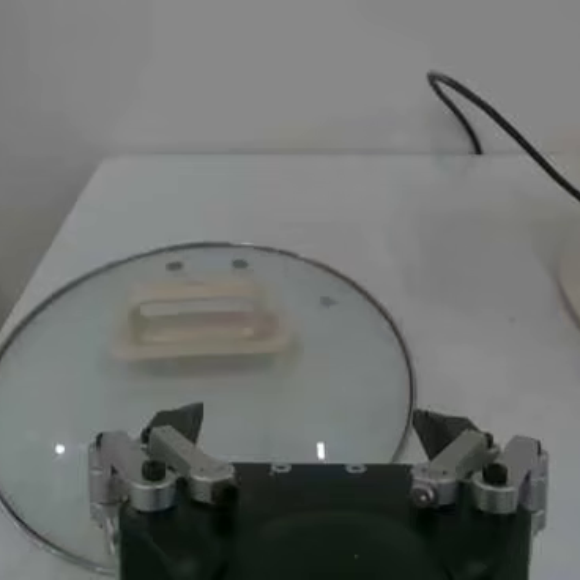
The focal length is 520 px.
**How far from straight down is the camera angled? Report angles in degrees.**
51

